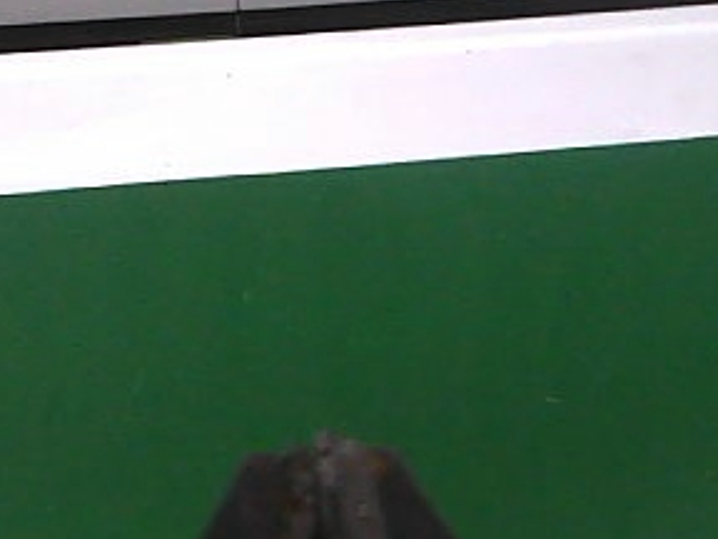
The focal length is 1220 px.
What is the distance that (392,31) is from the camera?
1.832ft

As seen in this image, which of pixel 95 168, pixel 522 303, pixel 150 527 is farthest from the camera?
pixel 95 168

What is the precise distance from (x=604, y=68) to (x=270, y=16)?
0.15m

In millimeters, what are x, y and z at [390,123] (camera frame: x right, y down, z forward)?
(13, -62, 516)

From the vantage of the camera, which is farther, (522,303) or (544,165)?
(544,165)

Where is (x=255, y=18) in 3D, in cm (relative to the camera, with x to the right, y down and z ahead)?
(-4.8, -11.5, 55.9)

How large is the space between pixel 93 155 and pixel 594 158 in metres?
0.21

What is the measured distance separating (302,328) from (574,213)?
9.6cm

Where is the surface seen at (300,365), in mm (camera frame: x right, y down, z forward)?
(-17, 27, 345)

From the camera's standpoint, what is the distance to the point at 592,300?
0.36 metres

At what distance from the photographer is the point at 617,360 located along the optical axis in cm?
34.6

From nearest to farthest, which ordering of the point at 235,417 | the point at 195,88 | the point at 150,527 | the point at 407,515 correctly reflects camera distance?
the point at 407,515 < the point at 150,527 < the point at 235,417 < the point at 195,88

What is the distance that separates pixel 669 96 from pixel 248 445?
282mm

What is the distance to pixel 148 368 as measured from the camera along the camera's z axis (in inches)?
13.53

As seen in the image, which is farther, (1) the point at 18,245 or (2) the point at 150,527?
(1) the point at 18,245

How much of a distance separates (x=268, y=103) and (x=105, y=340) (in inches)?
7.87

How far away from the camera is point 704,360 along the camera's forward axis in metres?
0.35

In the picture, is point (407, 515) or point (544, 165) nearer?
point (407, 515)

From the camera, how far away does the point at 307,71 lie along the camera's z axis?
21.22 inches

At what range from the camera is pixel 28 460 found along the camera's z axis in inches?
12.69

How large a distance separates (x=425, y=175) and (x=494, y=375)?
82 mm

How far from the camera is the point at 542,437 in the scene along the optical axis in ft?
1.08

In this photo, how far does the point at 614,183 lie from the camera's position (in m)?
0.40
